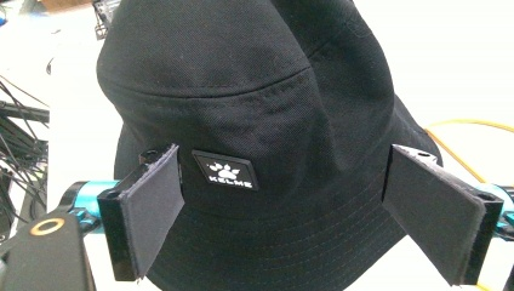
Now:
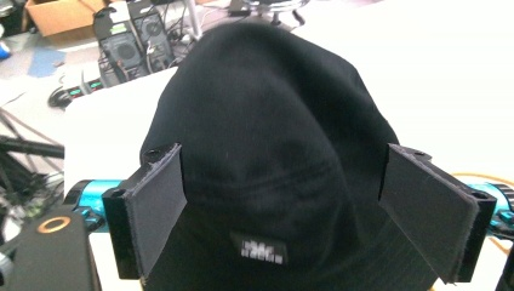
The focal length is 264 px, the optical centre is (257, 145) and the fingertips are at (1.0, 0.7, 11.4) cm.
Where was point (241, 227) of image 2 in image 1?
[204, 147]
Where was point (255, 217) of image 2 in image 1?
[218, 130]
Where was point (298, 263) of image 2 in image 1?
[270, 188]
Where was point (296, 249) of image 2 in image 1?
[264, 170]
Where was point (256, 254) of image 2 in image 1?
[224, 178]
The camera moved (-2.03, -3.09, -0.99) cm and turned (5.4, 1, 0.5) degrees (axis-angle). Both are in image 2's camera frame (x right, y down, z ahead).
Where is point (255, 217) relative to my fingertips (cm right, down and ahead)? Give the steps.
Same point in image 1: (218, 130)
Lens distortion: small
Without the rotation = (218, 130) rotated by (-5.4, -1, -0.5) degrees = (213, 155)
Parallax in y = 155 − 217 = -62 px
Pixels from centre = 155 − 145 = 10 px
Depth = (focal length × move down − pixels from centre × move ahead) / parallax = (264 × (-3.09) − 10 × (-0.99)) / (-62) = (-815.76 − (-9.9)) / (-62) = -805.86 / (-62) = 13.0 cm
Right of the camera = (x − centre x) × depth / focal length = (255 − 257) × 13.0 / 264 = -0.1 cm
Down from the camera = (y − centre y) × depth / focal length = (217 − 145) × 13.0 / 264 = 3.5 cm
Offset = (right, down, depth) − fingertips = (-0.1, 3.5, 13.0) − (1.0, 0.7, 11.4) = (-1.1, 2.8, 1.6) cm
Would closing now pinch that exact spot? no
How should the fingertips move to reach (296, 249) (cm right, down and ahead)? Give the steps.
Same point in image 1: (264, 170)
Lens distortion: small
Without the rotation = (264, 170) rotated by (-5.4, -1, -0.5) degrees = (260, 195)
Parallax in y = 195 − 249 = -54 px
Pixels from centre = 195 − 145 = 50 px
Depth = (focal length × move down − pixels from centre × move ahead) / parallax = (264 × (-3.09) − 50 × (-0.99)) / (-54) = (-815.76 − (-49.5)) / (-54) = -766.26 / (-54) = 14.2 cm
Right of the camera = (x − centre x) × depth / focal length = (296 − 257) × 14.2 / 264 = 2.1 cm
Down from the camera = (y − centre y) × depth / focal length = (249 − 145) × 14.2 / 264 = 5.6 cm
Offset = (right, down, depth) − fingertips = (2.1, 5.6, 14.2) − (1.0, 0.7, 11.4) = (1.1, 4.9, 2.8) cm
Would closing now pinch that exact spot? no
